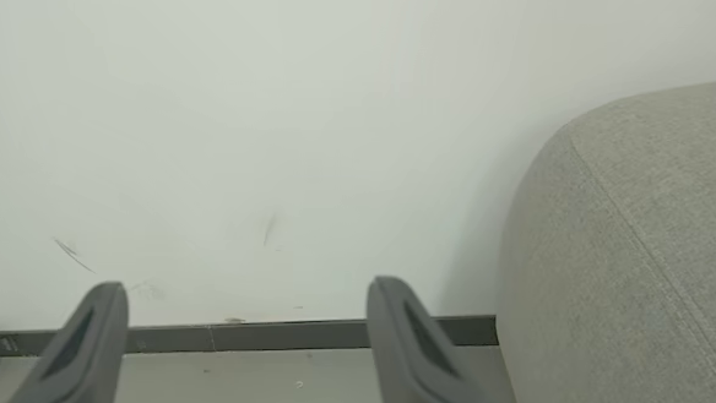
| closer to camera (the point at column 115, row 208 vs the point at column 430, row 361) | The point at column 430, row 361 |
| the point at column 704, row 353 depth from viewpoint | 12 inches |
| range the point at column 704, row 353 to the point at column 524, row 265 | 8 inches |
